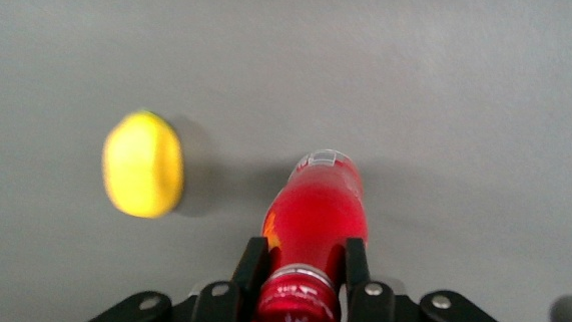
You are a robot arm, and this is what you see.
[request] Estimate the physical length of the yellow lemon from the picture. Answer in cm. Tell me briefly.
[reply] The longest measurement of the yellow lemon is around 8 centimeters.
[request] Depth reading at the yellow lemon, in cm? Tell me briefly.
[reply] The camera sees the yellow lemon at a depth of 29 centimeters.
